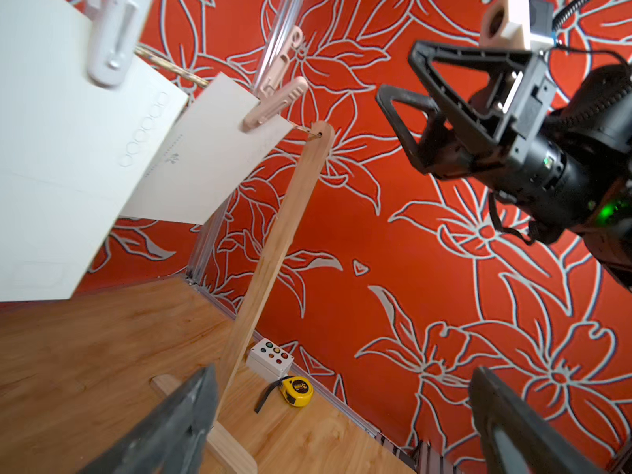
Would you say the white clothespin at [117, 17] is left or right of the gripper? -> Left.
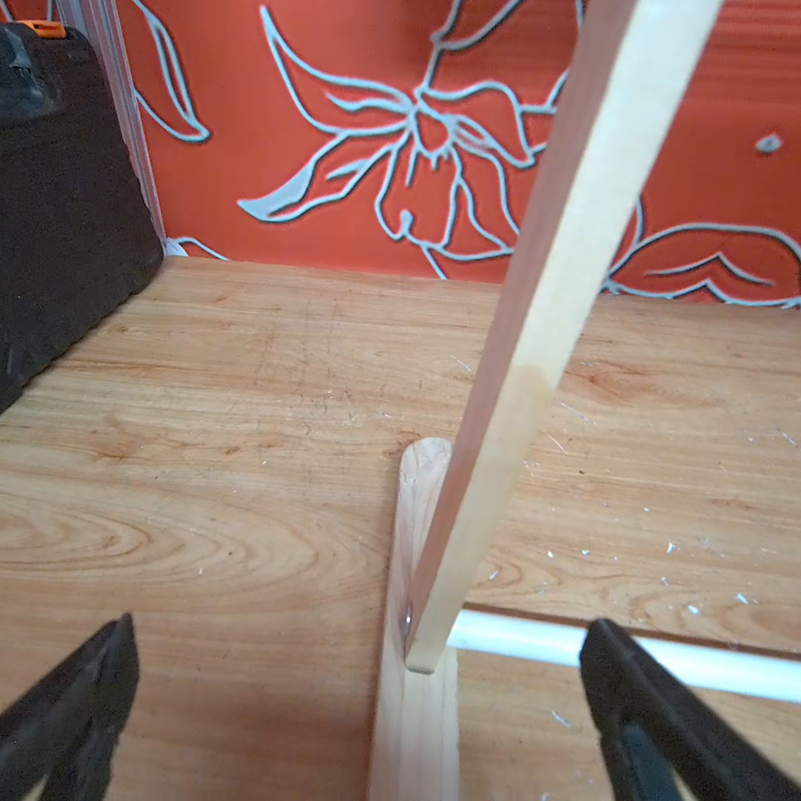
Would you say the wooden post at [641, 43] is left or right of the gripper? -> Right.
